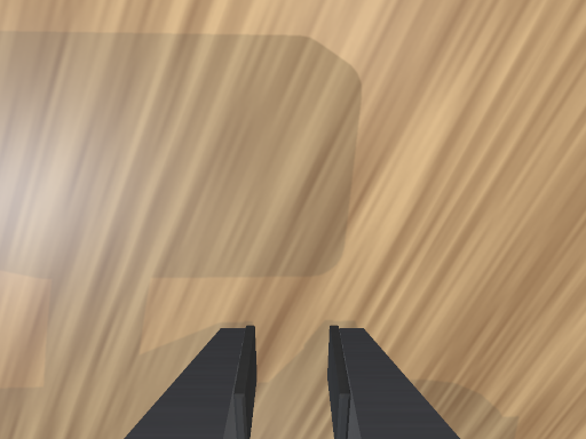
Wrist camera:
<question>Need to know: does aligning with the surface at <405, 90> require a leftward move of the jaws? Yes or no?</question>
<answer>no</answer>
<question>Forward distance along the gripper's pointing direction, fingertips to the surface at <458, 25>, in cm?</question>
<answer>about 0.7 cm</answer>
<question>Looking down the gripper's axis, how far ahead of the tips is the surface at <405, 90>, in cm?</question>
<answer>about 0.6 cm</answer>
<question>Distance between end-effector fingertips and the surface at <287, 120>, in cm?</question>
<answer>about 4.4 cm</answer>
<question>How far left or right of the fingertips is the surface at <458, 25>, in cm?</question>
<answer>right by 2.7 cm</answer>
